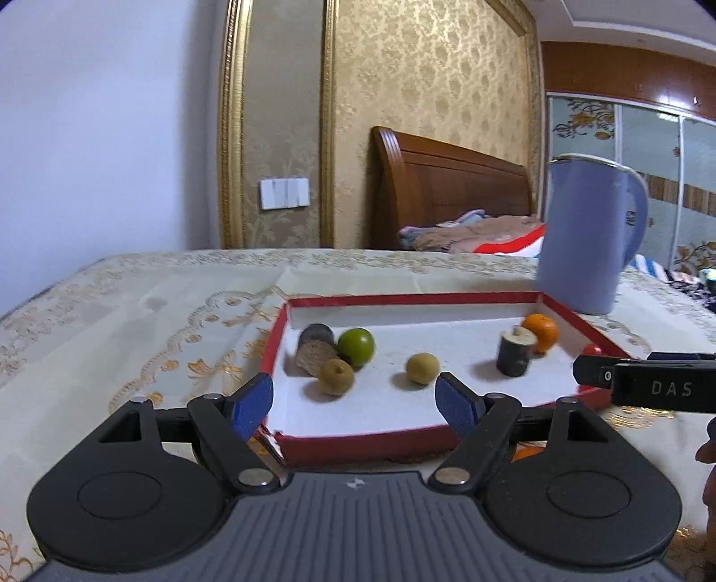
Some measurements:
Query: What's the camera depth reading for the spot at 325,210? Give it in mm.
Result: 1116 mm
Query: Give an estimate of the distance between the spot at 329,310 and the spot at 225,144. Give it in mm.
Result: 703 mm
Query: For my depth test, please say which of the spot at 214,369 and the spot at 418,133 is the farther object.
Result: the spot at 418,133
Query: Is the spot at 338,101 less than 590 mm from the camera? True or false?
Result: false
Query: So which is further, the spot at 558,320 or the spot at 225,144?
Result: the spot at 225,144
Query: the camera and the spot at 329,310 less than 200 mm apart? True or false?
Result: false
